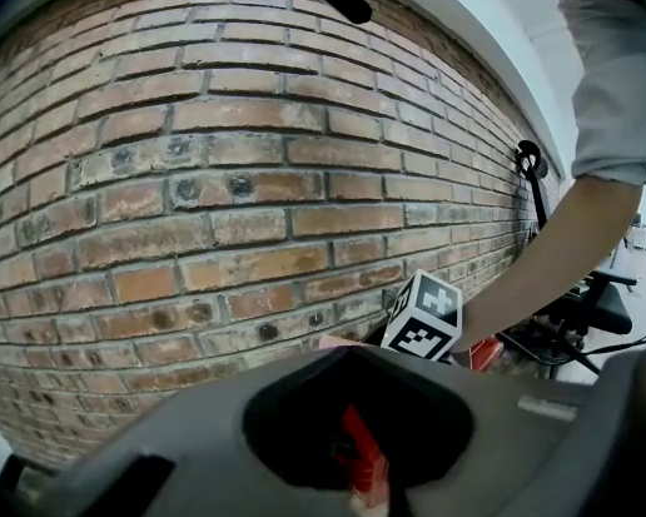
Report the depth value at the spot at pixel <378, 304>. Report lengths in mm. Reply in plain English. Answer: Relative to the camera, the spot at pixel <378, 304> sits at a depth of 394 millimetres.
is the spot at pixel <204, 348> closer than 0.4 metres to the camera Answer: Yes
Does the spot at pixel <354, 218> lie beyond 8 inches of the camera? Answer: Yes
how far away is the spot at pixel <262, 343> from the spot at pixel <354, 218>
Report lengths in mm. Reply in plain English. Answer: The vector from the spot at pixel <354, 218> to the spot at pixel <262, 343> has a length of 279 millimetres.
